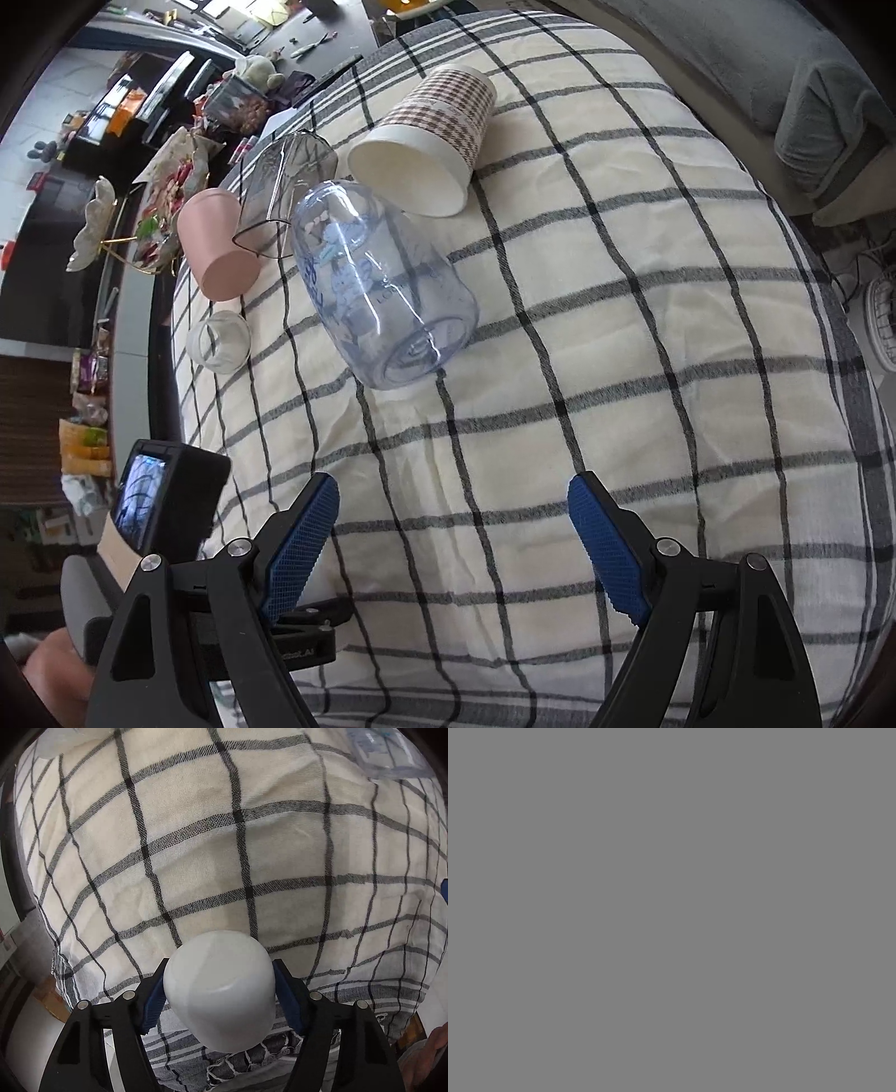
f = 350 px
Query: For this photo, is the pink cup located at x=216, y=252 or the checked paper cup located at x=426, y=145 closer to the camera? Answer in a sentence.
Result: Between the pink cup located at x=216, y=252 and the checked paper cup located at x=426, y=145, the lens is nearest to the checked paper cup.
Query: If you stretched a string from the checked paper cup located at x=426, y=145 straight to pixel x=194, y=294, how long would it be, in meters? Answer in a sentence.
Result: The straight-line distance between the checked paper cup located at x=426, y=145 and pixel x=194, y=294 is 0.359m.
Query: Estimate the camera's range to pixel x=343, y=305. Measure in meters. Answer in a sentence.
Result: By my estimate, pixel x=343, y=305 is 0.140m from the camera.
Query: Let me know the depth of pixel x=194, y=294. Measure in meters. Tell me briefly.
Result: The range from the camera to pixel x=194, y=294 is 0.326m.
